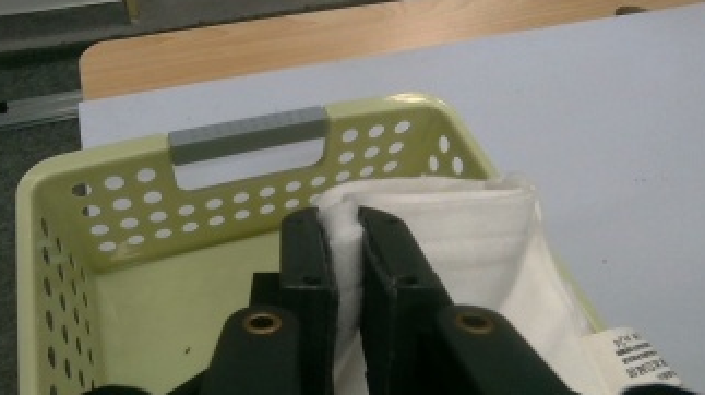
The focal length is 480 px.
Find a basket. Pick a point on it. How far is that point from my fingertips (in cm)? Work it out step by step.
Where the fingertips would meet: pixel (331, 252), depth: about 11.4 cm
Basket: pixel (145, 249), depth: about 26.6 cm
Ahead = object depth - fingertip depth = 26.6 - 11.4 = 15.2 cm
Right of the fingertips: about -9.1 cm
Down from the fingertips: about 0.9 cm
Straight-line distance = sqrt(ahead^2 + right^2 + down^2) = sqrt(15.2^2 + (-9.1)^2 + 0.9^2) = 17.7 cm
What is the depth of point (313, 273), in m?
0.083
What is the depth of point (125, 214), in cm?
24.1
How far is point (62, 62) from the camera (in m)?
1.238
